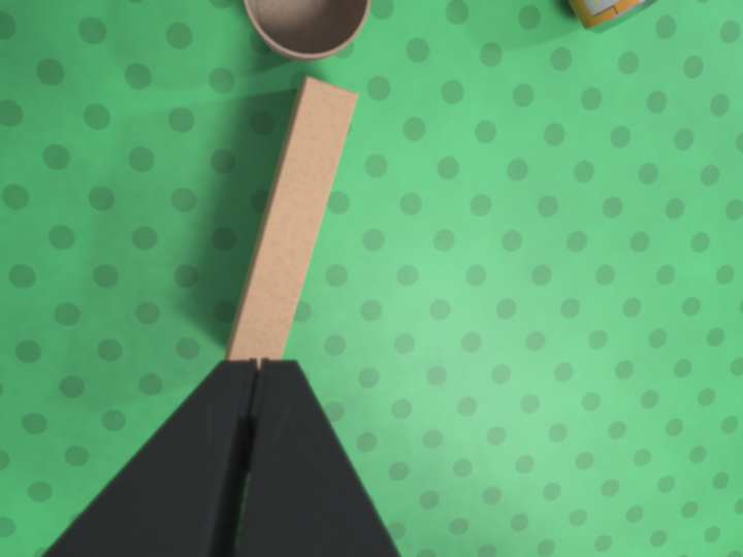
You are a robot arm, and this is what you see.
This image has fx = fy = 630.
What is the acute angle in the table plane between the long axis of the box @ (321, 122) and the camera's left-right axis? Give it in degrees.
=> Around 73°.
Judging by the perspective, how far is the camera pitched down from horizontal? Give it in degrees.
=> Around 74°.
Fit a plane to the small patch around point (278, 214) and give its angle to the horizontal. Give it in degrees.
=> Around 0°.
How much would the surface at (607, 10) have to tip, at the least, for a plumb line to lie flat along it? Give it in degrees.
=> Around 29°.
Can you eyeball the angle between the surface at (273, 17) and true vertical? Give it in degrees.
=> Around 90°.
